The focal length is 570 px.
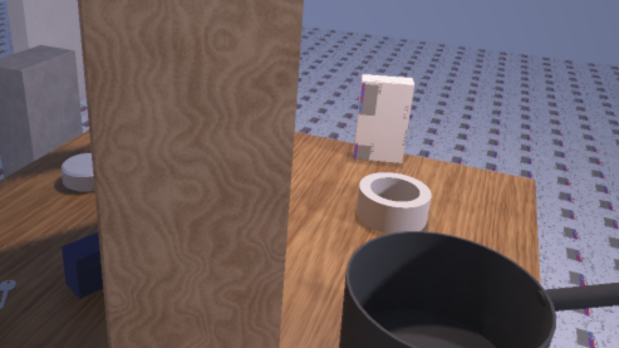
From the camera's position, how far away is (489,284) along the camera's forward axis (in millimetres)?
689

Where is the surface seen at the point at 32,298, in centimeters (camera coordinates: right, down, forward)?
(-34.6, 15.6, 69.0)

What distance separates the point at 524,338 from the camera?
65.2 cm

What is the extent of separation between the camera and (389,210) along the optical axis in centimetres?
87.5

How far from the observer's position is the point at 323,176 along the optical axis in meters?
1.04

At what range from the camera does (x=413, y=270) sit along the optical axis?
716 mm

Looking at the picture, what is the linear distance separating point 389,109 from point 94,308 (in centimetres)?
61.9

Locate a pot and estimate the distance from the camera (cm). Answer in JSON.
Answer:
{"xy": [462, 323], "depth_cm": 72.9}

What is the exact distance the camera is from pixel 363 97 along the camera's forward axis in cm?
105.1

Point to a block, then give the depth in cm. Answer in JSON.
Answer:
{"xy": [83, 265], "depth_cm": 68.2}

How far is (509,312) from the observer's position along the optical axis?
67.4 cm

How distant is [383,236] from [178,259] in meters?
0.28

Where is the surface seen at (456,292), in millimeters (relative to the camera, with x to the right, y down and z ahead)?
(172, 139, 718)

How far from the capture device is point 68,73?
92.54 inches
